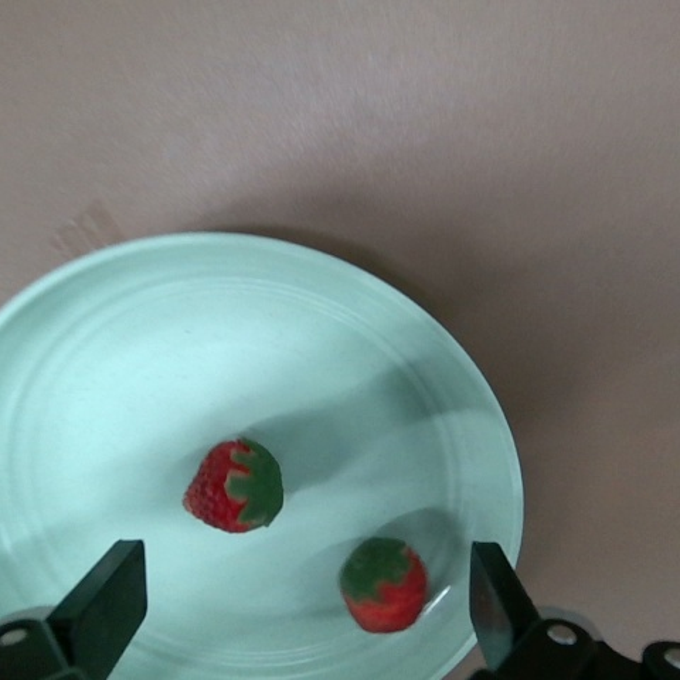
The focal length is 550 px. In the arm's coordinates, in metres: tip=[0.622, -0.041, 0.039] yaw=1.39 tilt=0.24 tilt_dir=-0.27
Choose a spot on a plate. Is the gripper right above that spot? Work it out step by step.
Plate: at (159, 347)
Spot straight below the gripper: (318, 484)
Offset right in the picture ≈ -0.052 m
Offset up in the picture ≈ 0.052 m
Picture right, in the arm's axes = (cos(yaw), sin(yaw)) = (cos(1.39), sin(1.39)) = (0.180, 0.984)
Picture up, in the arm's axes = (-sin(yaw), cos(yaw)) = (-0.984, 0.180)
Move = offset right × picture right + offset up × picture up = -0.052 × (0.180, 0.984) + 0.052 × (-0.984, 0.180) = (-0.061, -0.042) m
New position = tip + move = (0.622, -0.041) + (-0.061, -0.042) = (0.561, -0.083) m
Length of the move = √((-0.061)² + (-0.042)²) = 0.074 m
Lined up (within 0.02 m)? 0.074 ≥ 0.02, so no
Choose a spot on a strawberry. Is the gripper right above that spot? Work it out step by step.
Strawberry: at (234, 495)
Spot straight below the gripper: (318, 484)
Offset right in the picture ≈ -0.026 m
Offset up in the picture ≈ 0.008 m
Picture right, in the arm's axes = (cos(yaw), sin(yaw)) = (cos(1.39), sin(1.39)) = (0.180, 0.984)
Picture up, in the arm's axes = (-sin(yaw), cos(yaw)) = (-0.984, 0.180)
Move = offset right × picture right + offset up × picture up = -0.026 × (0.180, 0.984) + 0.008 × (-0.984, 0.180) = (-0.013, -0.024) m
New position = tip + move = (0.622, -0.041) + (-0.013, -0.024) = (0.609, -0.065) m
Length of the move = √((-0.013)² + (-0.024)²) = 0.027 m
Lined up (within 0.02 m)? 0.027 ≥ 0.02, so no
